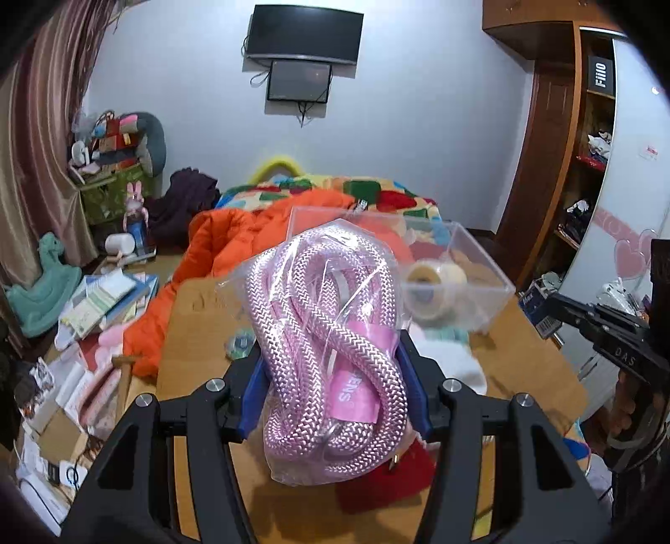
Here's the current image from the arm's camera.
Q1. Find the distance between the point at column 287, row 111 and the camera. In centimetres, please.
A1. The camera is 147.0 cm from the point at column 287, row 111.

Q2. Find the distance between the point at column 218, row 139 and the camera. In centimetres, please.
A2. The camera is 147.5 cm from the point at column 218, row 139.

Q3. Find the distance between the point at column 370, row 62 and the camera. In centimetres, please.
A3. The camera is 134.0 cm from the point at column 370, row 62.

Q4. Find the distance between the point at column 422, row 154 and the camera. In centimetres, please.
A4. The camera is 180.8 cm from the point at column 422, row 154.

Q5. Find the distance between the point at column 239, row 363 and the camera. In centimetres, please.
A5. The camera is 8.6 cm from the point at column 239, row 363.

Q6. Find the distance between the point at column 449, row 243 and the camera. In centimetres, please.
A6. The camera is 38.0 cm from the point at column 449, row 243.

